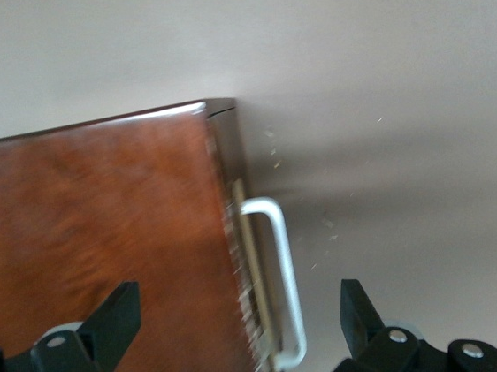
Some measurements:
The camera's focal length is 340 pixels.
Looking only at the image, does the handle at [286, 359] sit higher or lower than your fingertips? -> lower
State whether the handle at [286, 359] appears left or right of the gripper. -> right
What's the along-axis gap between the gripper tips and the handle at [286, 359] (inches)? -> 5.6 inches
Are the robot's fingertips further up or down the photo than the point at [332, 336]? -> up
